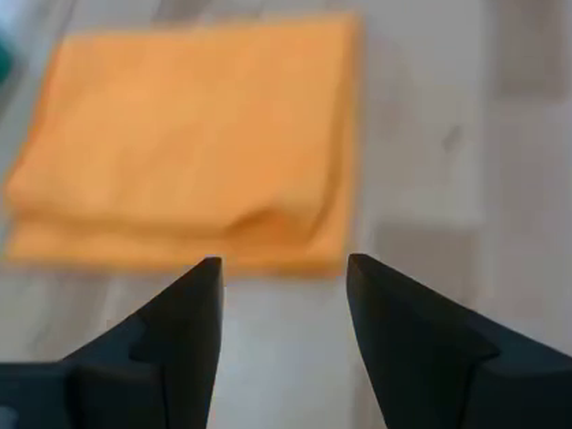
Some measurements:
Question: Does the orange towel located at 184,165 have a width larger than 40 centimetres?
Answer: No

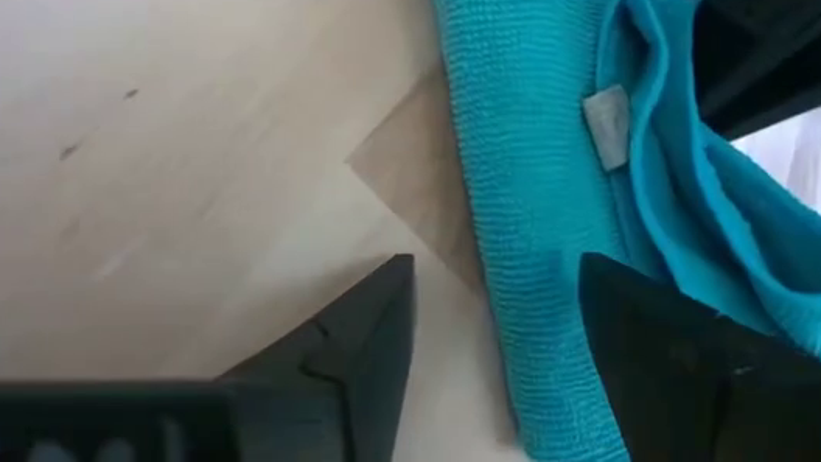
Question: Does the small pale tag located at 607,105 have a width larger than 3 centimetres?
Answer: No

